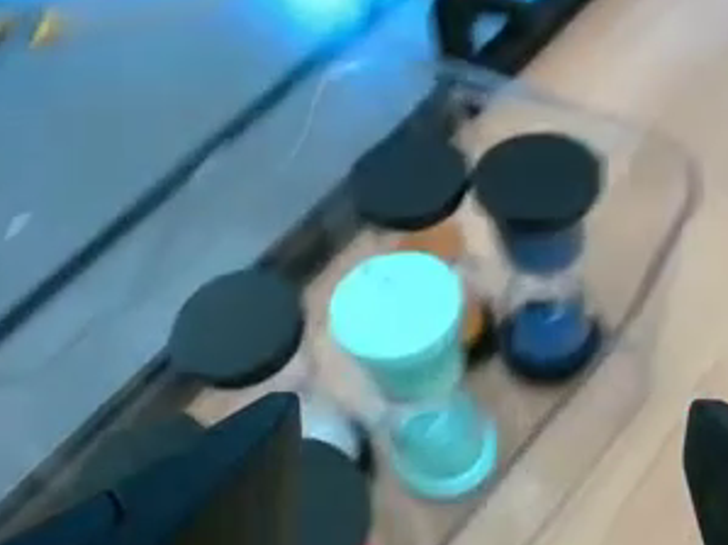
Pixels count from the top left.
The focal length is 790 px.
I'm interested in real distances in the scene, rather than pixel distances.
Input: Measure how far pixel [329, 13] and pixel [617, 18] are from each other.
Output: 192.1 centimeters
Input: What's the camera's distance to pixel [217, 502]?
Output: 7.6 centimeters
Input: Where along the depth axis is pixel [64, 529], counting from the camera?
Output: 6.8 centimeters
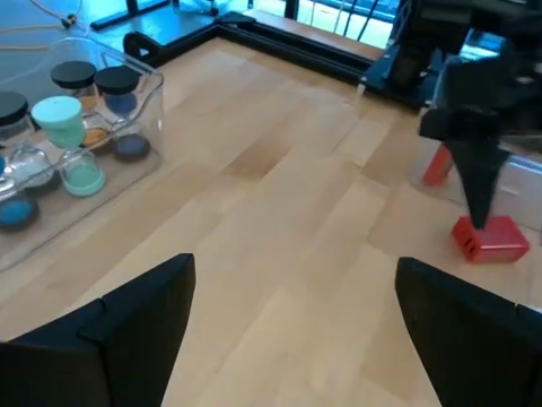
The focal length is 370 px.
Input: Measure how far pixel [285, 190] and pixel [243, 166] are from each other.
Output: 6.4 centimeters
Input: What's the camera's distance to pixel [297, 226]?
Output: 40.3 centimeters
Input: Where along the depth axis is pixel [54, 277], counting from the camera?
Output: 33.1 centimeters
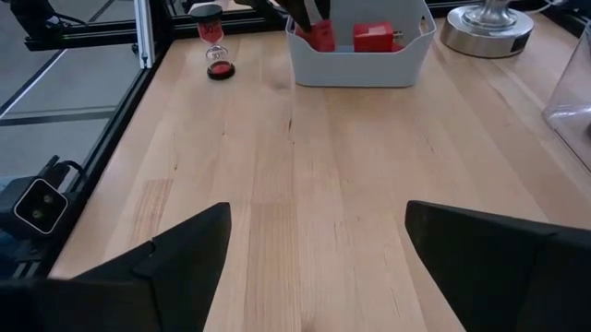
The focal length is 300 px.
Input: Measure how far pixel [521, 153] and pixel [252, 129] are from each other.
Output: 31.8 centimeters
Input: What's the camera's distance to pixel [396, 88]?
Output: 43.3 centimeters
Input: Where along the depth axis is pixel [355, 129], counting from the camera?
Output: 38.0 centimeters
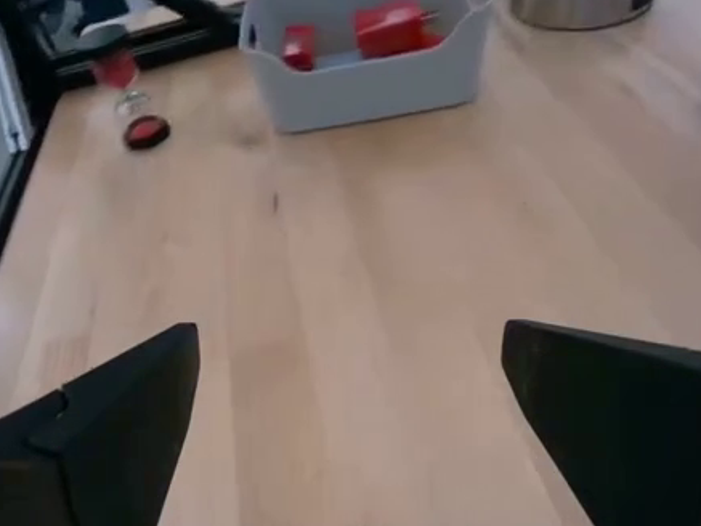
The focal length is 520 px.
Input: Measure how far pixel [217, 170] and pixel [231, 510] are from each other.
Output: 27.7 centimeters
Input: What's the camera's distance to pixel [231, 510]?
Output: 25.0 centimeters
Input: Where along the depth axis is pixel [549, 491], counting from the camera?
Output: 24.0 centimeters
